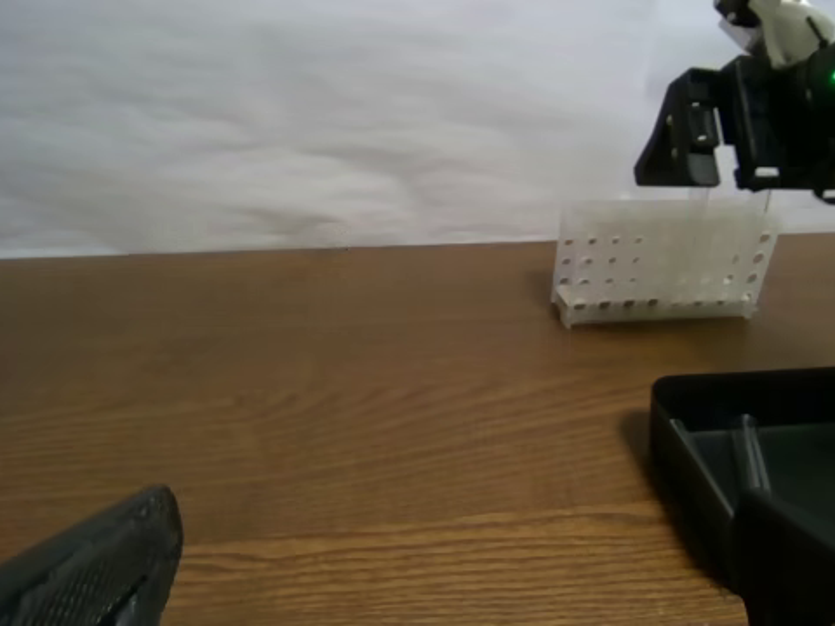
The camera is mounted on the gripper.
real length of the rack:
0.188 m
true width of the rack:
0.106 m
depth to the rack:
0.477 m
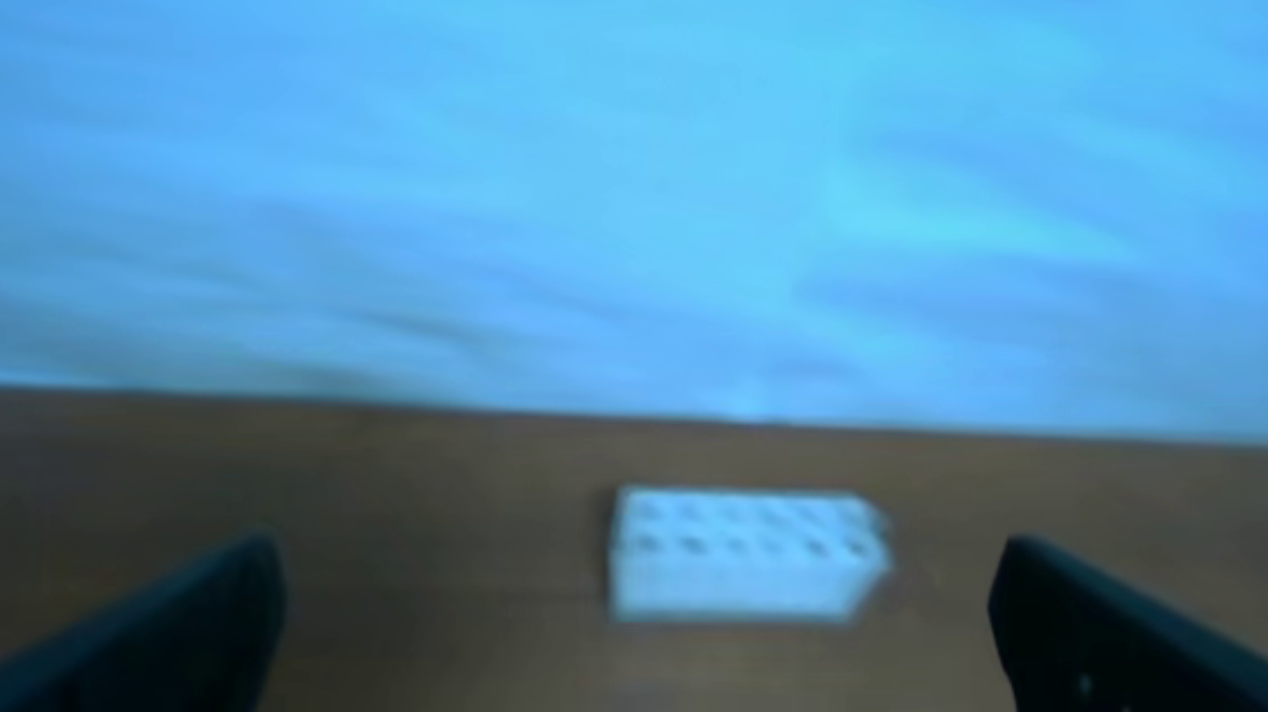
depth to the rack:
0.490 m
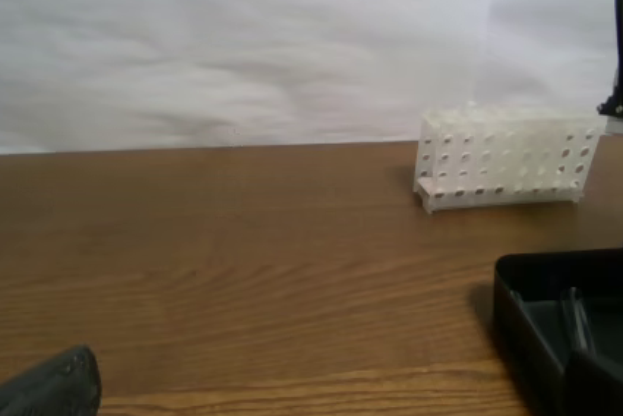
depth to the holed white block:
0.477 m
